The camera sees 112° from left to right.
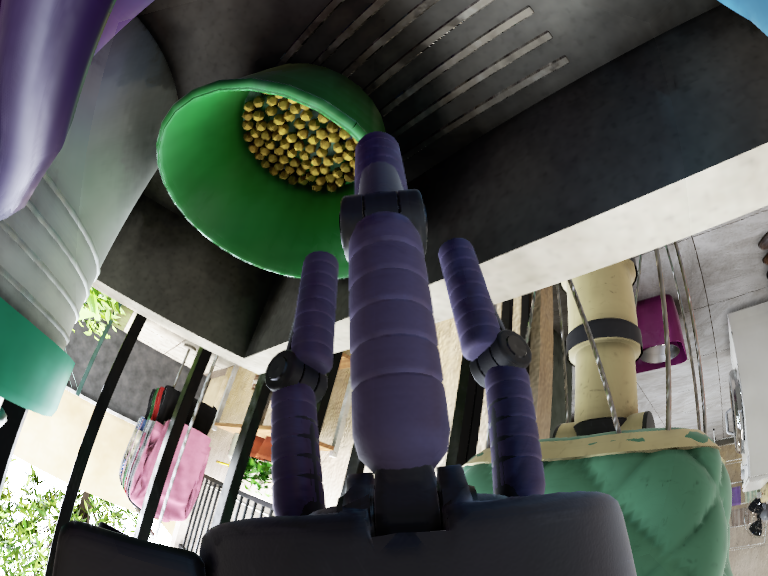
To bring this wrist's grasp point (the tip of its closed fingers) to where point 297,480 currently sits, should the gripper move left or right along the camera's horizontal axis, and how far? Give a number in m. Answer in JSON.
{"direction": "left", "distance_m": 0.023}

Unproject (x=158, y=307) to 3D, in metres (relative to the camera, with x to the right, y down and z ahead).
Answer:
(-0.224, 0.019, 0.346)

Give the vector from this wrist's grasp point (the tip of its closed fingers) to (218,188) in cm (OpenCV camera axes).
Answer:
(-12.5, -6.0, 13.8)

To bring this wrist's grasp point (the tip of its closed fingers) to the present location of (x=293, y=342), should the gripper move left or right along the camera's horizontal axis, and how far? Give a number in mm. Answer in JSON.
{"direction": "left", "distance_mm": 29}

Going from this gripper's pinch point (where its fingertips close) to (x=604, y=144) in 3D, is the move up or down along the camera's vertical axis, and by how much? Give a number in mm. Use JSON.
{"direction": "up", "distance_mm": 50}

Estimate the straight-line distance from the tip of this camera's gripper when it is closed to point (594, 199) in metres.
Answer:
0.088

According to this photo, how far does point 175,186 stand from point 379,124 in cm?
14.3

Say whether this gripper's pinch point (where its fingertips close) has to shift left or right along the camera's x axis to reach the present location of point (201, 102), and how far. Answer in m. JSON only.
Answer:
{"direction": "left", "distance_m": 0.105}

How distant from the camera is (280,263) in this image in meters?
0.293

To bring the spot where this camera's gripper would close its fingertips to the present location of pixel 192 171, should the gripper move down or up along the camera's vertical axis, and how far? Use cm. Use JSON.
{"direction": "up", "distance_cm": 6.7}

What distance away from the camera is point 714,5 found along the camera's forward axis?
116mm

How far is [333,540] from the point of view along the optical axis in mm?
37

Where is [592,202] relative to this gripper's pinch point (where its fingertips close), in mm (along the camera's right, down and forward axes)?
(84, -20, 9)

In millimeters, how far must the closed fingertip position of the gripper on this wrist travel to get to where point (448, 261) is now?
24

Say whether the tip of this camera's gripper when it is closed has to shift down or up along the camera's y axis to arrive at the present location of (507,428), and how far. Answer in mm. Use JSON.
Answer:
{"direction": "down", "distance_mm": 52}

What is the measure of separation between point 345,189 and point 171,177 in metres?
0.133

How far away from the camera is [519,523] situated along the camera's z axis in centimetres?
3.7

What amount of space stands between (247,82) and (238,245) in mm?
150

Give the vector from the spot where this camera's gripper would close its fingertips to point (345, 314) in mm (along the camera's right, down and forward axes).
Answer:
(-26, 32, 126)

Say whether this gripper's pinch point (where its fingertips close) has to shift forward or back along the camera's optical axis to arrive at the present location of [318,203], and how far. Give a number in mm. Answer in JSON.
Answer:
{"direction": "forward", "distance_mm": 173}
